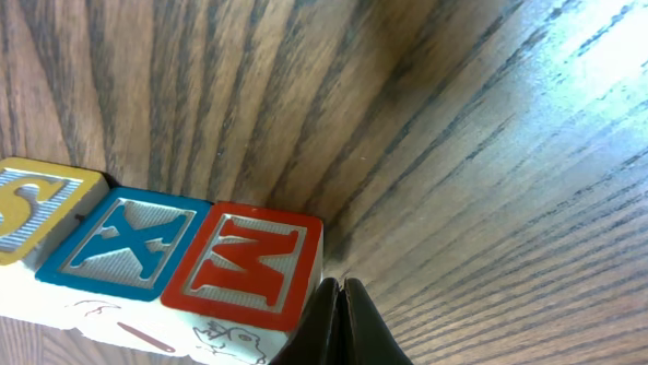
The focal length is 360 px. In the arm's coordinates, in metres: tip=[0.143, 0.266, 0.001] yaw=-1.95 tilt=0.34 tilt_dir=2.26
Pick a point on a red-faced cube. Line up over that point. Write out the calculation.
Red-faced cube: at (247, 277)
Spot straight below the gripper: (343, 261)
Gap right in the picture ≈ -0.019 m
Gap up in the picture ≈ 0.019 m (as if seen from straight overhead; perspective puts the point's pixel below the landing spot)
Picture right, in the arm's axes = (cos(yaw), sin(yaw)) = (cos(-1.95), sin(-1.95)) = (-0.370, -0.929)
Picture up, in the arm's axes = (-sin(yaw), cos(yaw)) = (0.929, -0.370)
Move = gap right × picture right + gap up × picture up = -0.019 × (-0.370, -0.929) + 0.019 × (0.929, -0.370) = (0.025, 0.011) m
Goal = tip + move = (0.143, 0.266) + (0.025, 0.011) = (0.168, 0.277) m
Length of the move = √(0.025² + 0.011²) = 0.027 m
Lined up before moving (within 0.02 m)? 0.027 ≥ 0.02, so no
